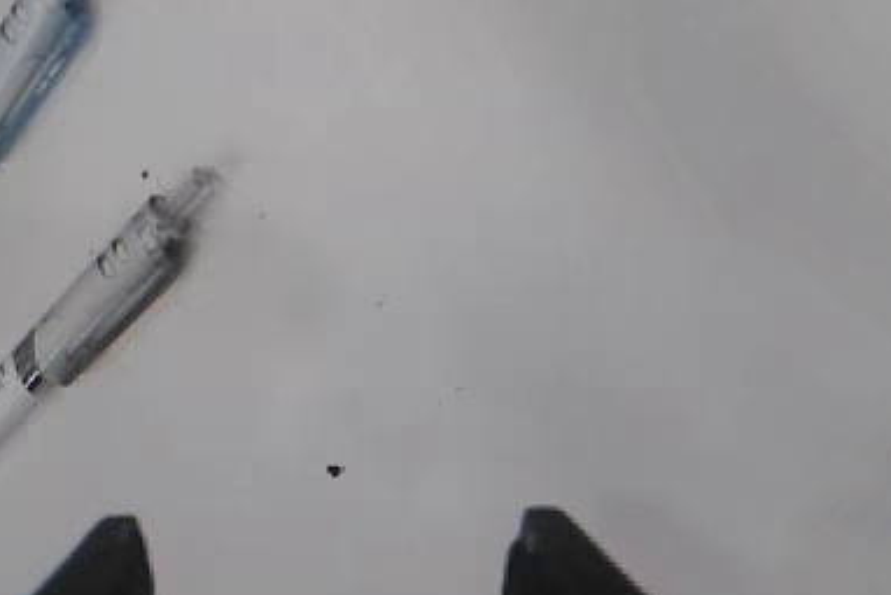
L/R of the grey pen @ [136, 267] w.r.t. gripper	left
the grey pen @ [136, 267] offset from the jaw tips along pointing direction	12.8 cm
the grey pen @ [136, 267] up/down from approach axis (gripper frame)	down by 2.1 cm
